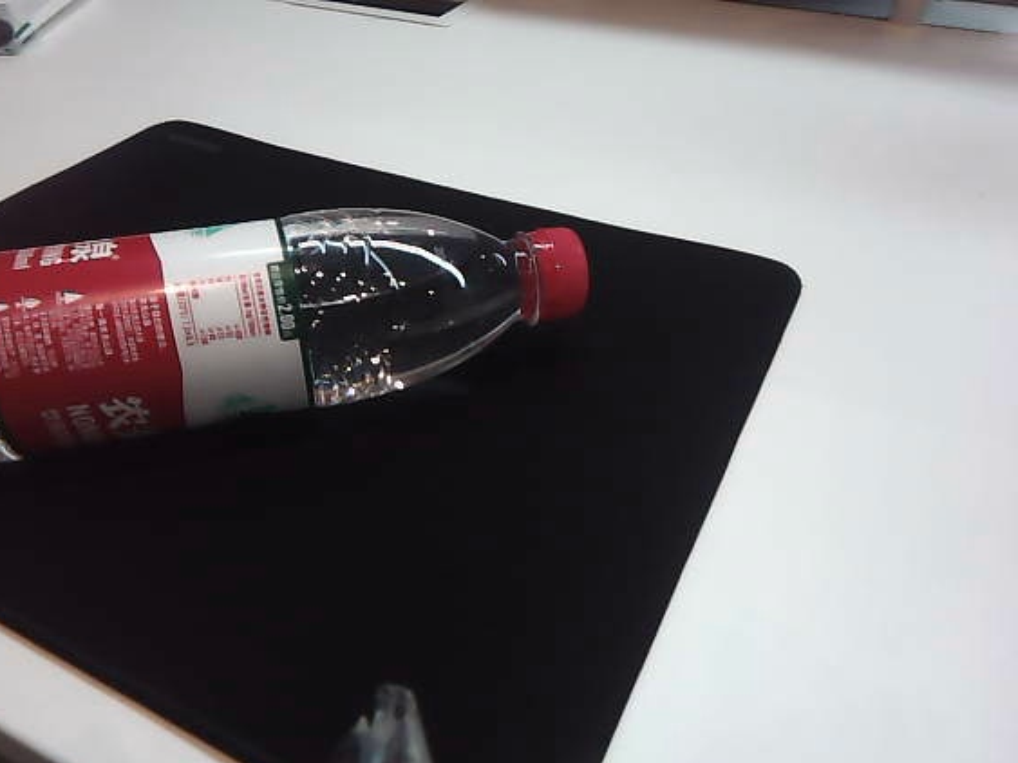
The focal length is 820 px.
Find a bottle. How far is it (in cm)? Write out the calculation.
Position in the image: (2, 357)
Edge pixels: (209, 227), (233, 415)
Size in pixels = √((233 - 209)² + (415 - 227)²) = 190 px
Physical size ≈ 6.0 cm
Distance = focal length × physical size / size in pixels = 820 × 6.0 / 190 = 25.9 cm
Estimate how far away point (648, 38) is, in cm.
58.3
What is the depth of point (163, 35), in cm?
60.4
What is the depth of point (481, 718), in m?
0.202
